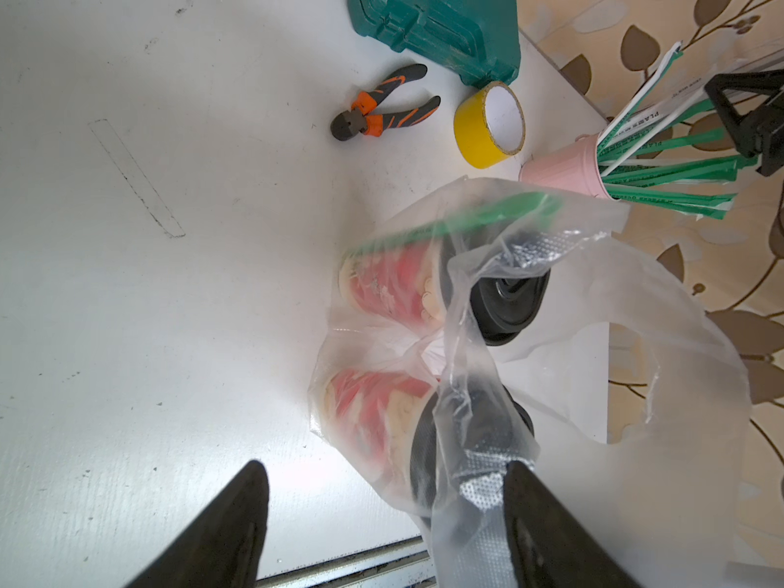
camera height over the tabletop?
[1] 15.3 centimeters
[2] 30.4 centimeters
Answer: [2]
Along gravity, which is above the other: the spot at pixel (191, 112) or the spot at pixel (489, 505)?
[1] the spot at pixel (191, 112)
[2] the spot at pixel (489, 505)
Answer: [2]
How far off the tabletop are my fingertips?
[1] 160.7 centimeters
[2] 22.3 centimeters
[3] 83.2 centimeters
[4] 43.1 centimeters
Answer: [2]
